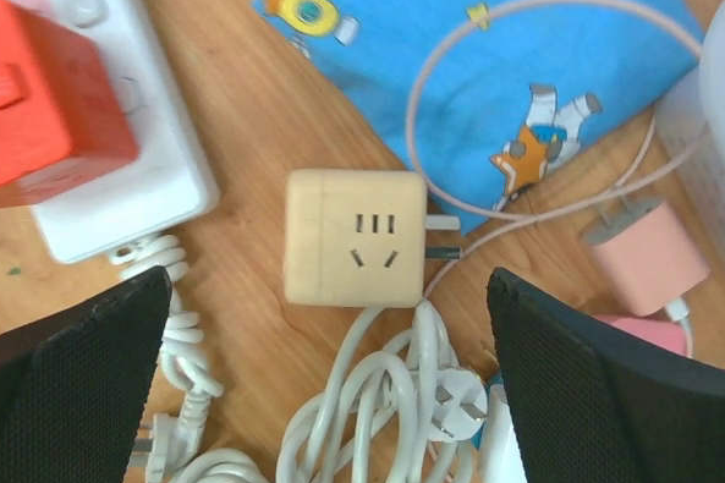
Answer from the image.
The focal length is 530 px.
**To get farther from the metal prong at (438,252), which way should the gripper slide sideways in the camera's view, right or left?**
left

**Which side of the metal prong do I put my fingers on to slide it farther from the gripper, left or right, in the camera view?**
left

